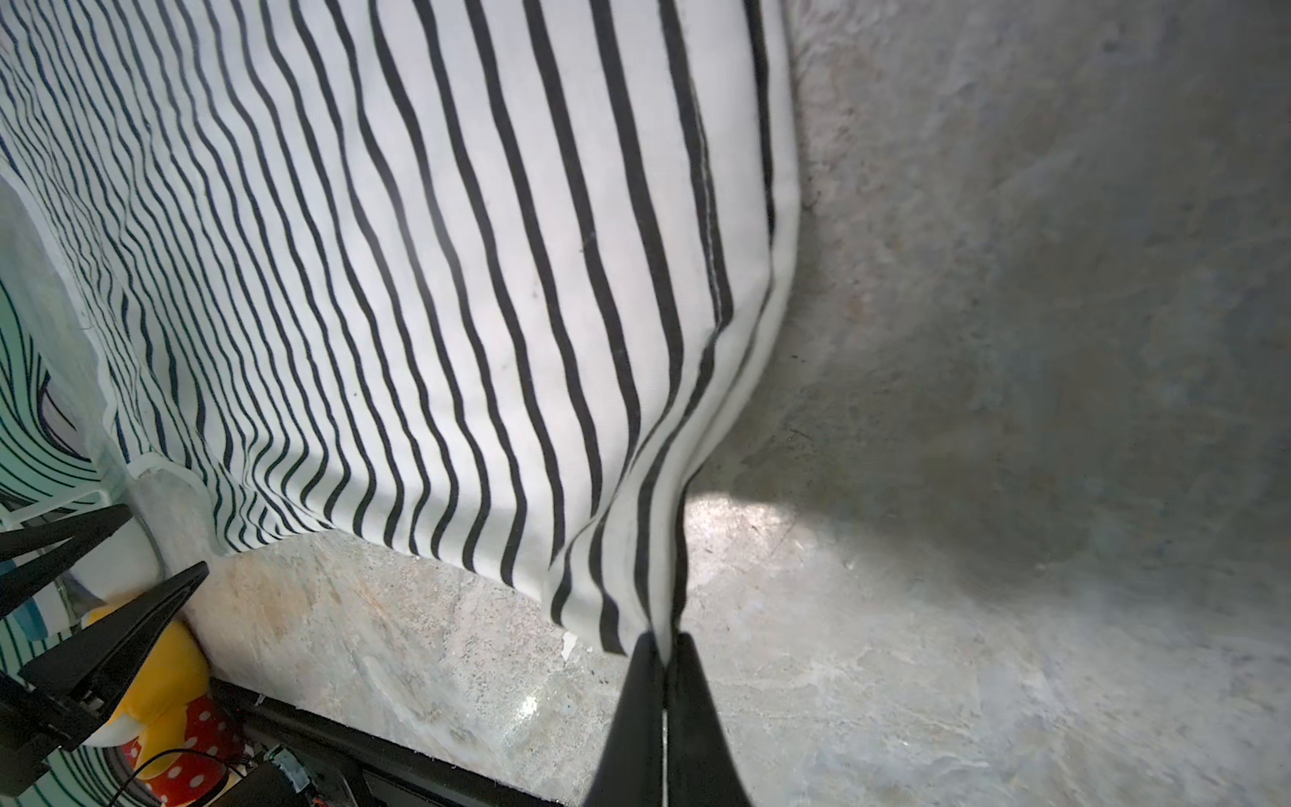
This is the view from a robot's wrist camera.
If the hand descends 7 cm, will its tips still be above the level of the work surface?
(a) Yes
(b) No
(b) No
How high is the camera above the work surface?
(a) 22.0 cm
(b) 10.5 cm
(b) 10.5 cm
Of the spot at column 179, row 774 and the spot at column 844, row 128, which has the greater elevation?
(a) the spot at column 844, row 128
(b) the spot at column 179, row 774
(b) the spot at column 179, row 774
